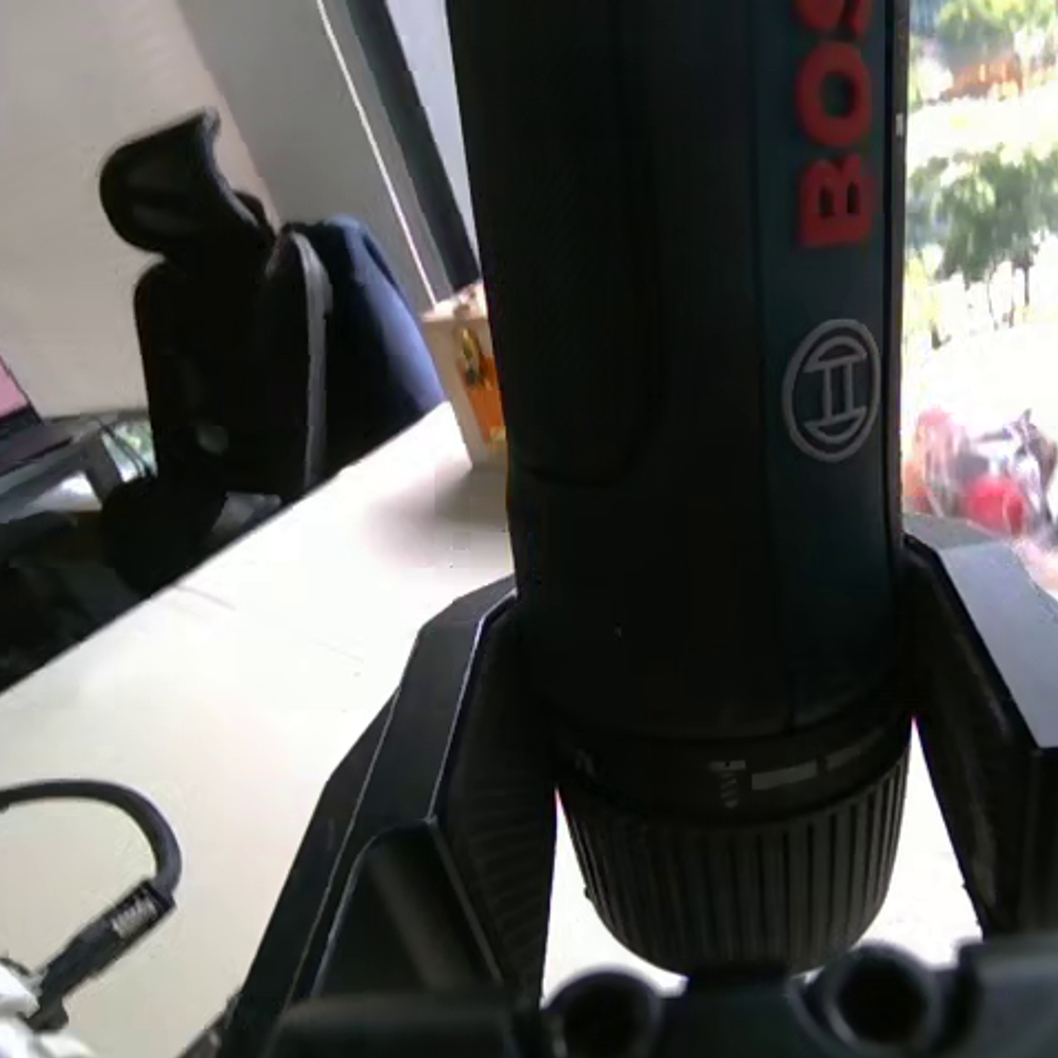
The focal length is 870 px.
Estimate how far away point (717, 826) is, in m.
0.076
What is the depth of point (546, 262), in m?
0.065
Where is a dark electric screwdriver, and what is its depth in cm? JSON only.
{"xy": [688, 194], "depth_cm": 6.0}
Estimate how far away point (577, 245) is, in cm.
6.3
